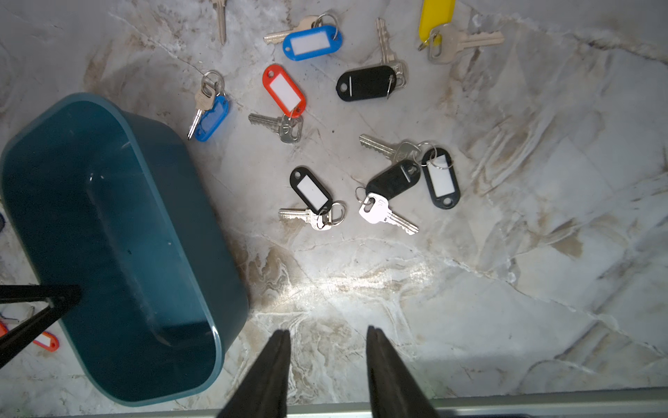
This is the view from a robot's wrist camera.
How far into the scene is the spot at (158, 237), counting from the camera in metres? 0.258 metres.
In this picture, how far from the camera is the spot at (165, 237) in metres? 0.256 metres.
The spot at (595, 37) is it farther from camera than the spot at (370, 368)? Yes.
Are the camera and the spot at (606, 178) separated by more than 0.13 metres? Yes.
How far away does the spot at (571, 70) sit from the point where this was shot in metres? 0.166 metres.
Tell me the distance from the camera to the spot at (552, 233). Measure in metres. 0.184 metres.
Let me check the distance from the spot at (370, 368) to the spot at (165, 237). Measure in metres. 0.259 metres.
